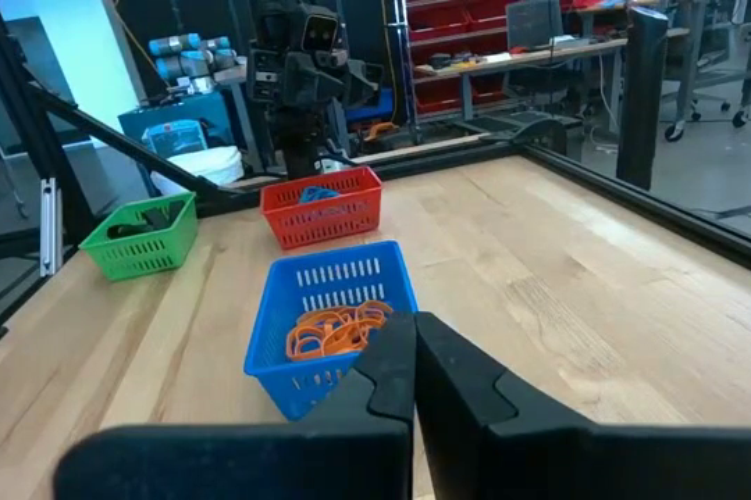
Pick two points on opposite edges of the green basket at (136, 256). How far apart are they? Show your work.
True span ≈ 14.0 cm
Opposite edges: (84, 250), (196, 226)
Span in pixels = √((196 - 84)² + (250 - 226)²) = 115 px
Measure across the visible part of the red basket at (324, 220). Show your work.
True span ≈ 13.8 cm
Opposite edges: (268, 219), (380, 194)
Span in pixels = √((380 - 268)² + (219 - 194)²) = 115 px
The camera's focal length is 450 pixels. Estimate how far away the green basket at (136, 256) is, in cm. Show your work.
Distance from the camera = focal length × true span / span in pixels = 450 × 14.0 / 115 = 54.8 cm
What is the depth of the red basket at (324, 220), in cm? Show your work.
Distance from the camera = focal length × true span / span in pixels = 450 × 13.8 / 115 = 54.0 cm
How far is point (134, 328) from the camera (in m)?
0.452
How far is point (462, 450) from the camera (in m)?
0.067
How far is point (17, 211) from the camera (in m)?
3.737
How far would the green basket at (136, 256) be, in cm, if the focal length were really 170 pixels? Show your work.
Distance from the camera = focal length × true span / span in pixels = 170 × 14.0 / 115 = 20.7 cm
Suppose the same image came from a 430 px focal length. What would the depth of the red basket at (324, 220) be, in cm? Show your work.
Distance from the camera = focal length × true span / span in pixels = 430 × 13.8 / 115 = 51.6 cm
